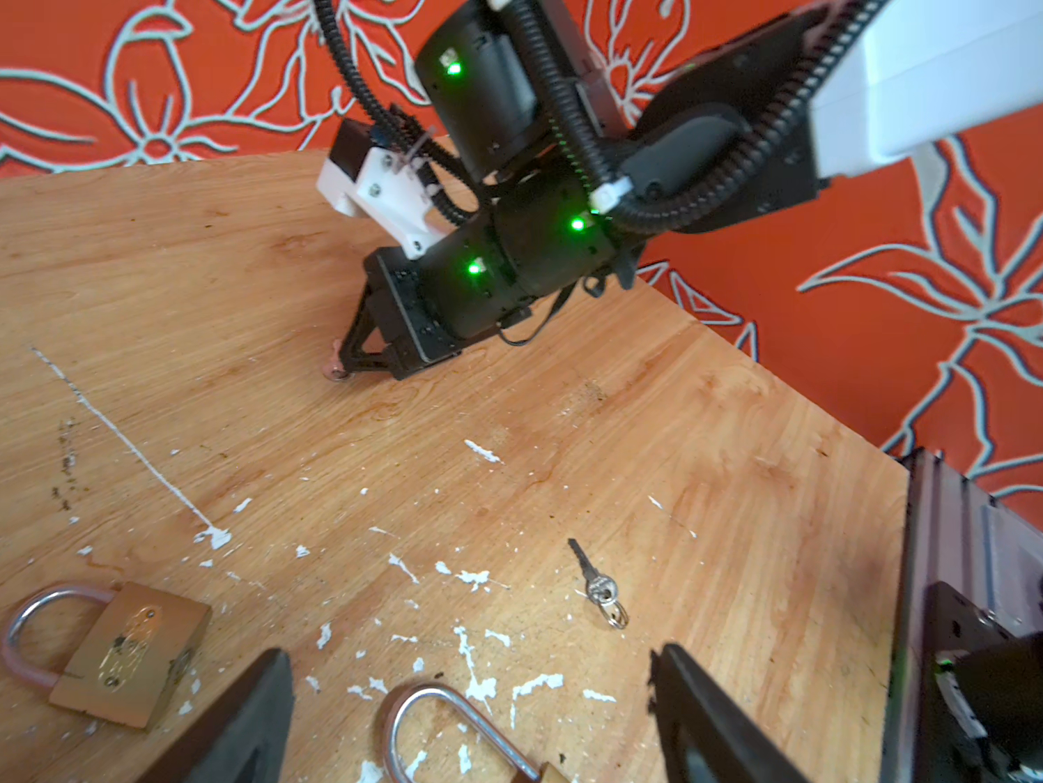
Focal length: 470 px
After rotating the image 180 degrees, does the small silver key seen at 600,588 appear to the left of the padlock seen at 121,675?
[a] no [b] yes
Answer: b
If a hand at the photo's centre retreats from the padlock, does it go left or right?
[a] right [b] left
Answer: a
